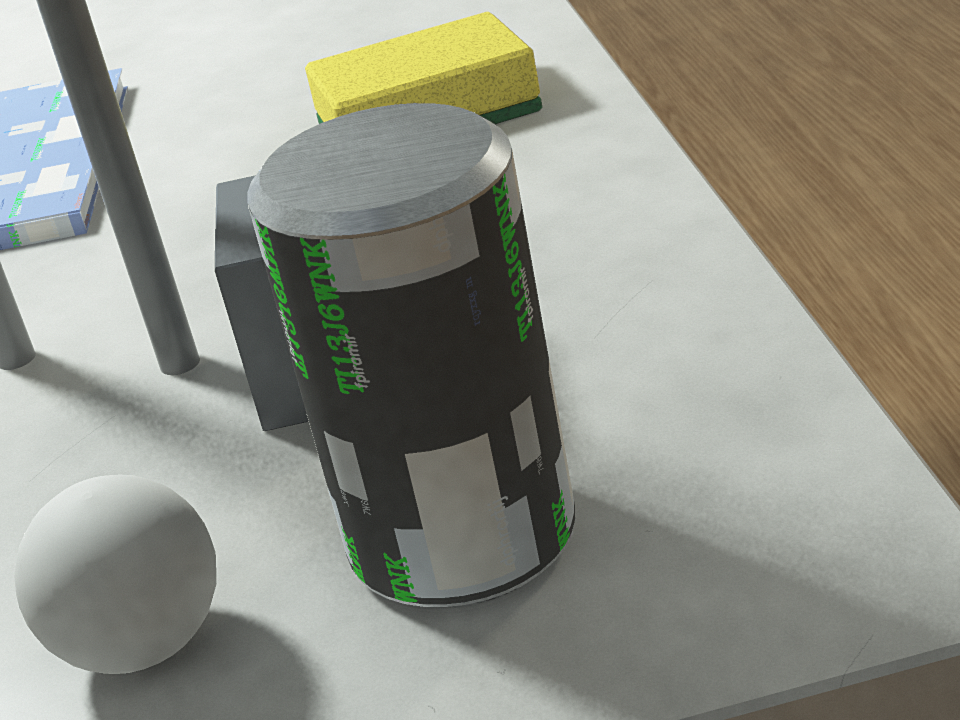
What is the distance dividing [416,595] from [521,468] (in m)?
0.047

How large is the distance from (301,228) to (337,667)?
0.399 ft

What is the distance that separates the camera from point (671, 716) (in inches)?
14.84

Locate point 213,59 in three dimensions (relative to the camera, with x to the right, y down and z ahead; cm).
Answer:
(-13.8, -15.6, 81.2)

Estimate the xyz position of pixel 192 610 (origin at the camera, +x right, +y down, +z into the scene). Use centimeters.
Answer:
(-7.5, 6.5, 40.7)

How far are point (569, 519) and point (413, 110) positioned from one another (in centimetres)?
11.9

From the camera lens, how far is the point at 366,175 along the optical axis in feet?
1.224

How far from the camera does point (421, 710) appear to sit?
39.3 cm

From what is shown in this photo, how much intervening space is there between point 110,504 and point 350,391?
0.071 meters

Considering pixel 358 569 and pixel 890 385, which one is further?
pixel 890 385

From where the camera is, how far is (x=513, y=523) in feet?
1.342

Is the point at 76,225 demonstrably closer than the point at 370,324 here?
No

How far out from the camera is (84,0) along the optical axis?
485 mm

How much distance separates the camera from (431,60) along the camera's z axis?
0.678 metres

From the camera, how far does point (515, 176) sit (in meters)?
0.383

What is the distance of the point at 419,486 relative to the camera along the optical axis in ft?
1.299
